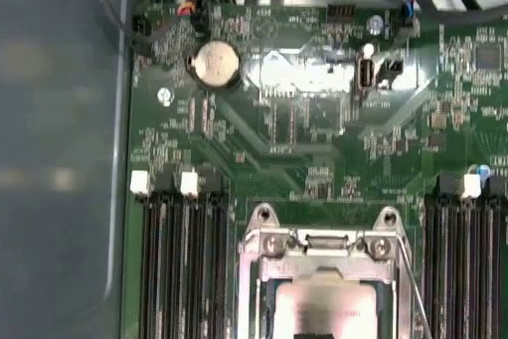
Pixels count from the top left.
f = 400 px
After rotating the photo 90 degrees clockwise, is the round coin battery at (216, 64) lower or higher than the cpu? higher
If the robot exchanged the positions of the round coin battery at (216, 64) and the cpu, would the round coin battery at (216, 64) appear on the right or left of the cpu? right
Ranked by vertical place in the image, with rank 1 nearest the top edge, which of the round coin battery at (216, 64) or the cpu has the lower-numbered rank? the round coin battery
